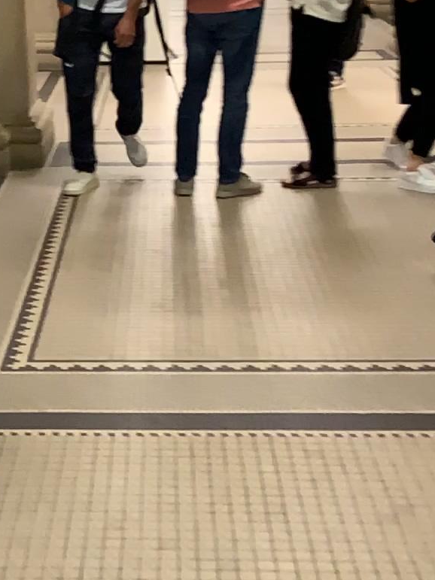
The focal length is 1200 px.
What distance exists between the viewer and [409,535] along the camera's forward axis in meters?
2.89

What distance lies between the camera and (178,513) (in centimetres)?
296

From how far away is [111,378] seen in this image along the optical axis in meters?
3.76

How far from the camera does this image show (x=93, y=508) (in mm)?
2976

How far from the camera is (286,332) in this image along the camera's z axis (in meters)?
4.16
